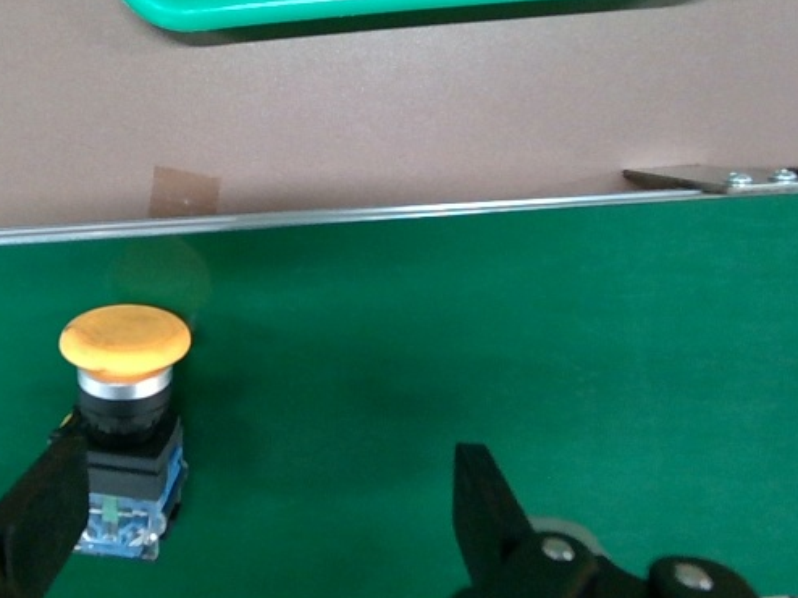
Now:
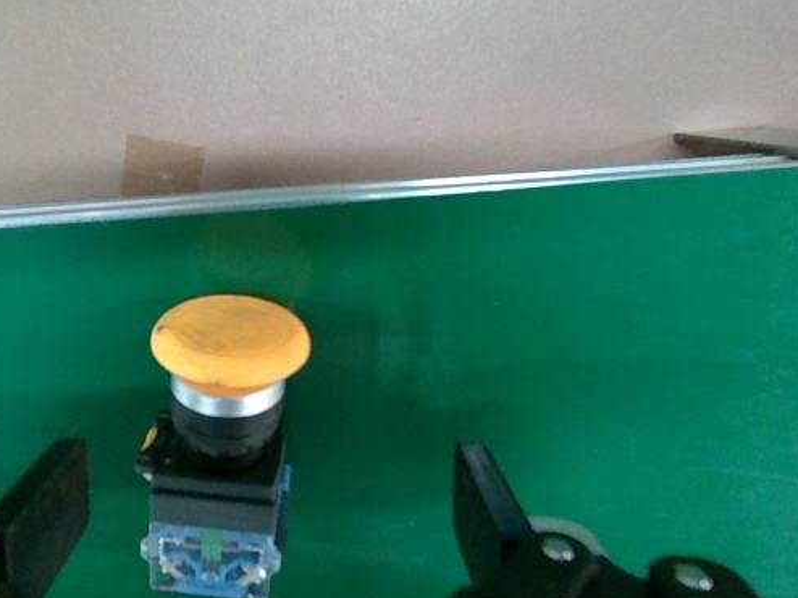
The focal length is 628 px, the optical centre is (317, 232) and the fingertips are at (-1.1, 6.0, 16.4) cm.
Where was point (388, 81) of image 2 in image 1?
[378, 123]
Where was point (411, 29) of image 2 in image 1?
[397, 80]
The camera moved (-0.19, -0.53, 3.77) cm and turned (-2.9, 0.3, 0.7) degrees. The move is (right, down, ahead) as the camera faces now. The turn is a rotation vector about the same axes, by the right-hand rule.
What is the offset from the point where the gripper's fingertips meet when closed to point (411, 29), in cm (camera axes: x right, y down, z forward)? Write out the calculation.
In image 1: (397, 80)
Lens distortion: small
With the camera's turn undone = (397, 80) rotated by (2.9, -0.3, -0.7) degrees = (393, 45)
Disparity in x = 393 - 411 = -18 px
Pixels from centre = 393 - 317 = 76 px
Depth = (focal length * move right - pixels from centre * move ahead) / disparity = (628 * (-0.19) - 76 * 3.77) / (-18) = (-119.32 - 286.52) / (-18) = -405.84 / (-18) = 22.5 cm
Right of the camera = (x - centre x) * depth / focal length = (411 - 317) * 22.5 / 628 = 3.4 cm
Down from the camera = (y - centre y) * depth / focal length = (29 - 232) * 22.5 / 628 = -7.3 cm
Offset = (right, down, depth) - fingertips = (3.4, -7.3, 22.5) - (-1.1, 6.0, 16.4) = (4.5, -13.3, 6.1) cm
Between the fingers? no
